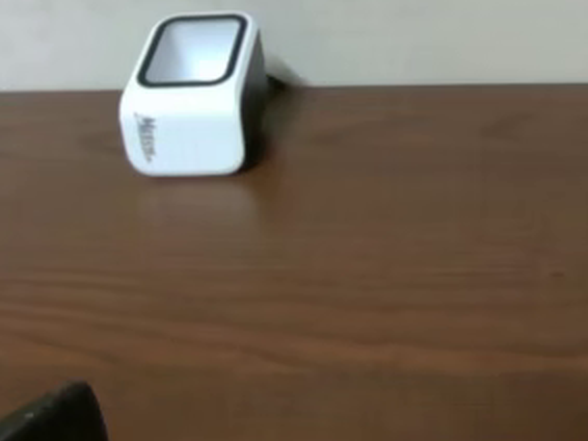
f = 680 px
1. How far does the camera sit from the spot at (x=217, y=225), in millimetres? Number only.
471
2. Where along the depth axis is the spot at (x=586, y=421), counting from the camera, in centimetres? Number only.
28.7
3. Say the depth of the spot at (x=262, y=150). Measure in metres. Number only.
0.553
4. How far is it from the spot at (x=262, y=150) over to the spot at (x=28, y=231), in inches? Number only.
6.8
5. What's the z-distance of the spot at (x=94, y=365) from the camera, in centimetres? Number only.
37.3
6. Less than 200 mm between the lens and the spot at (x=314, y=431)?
No.
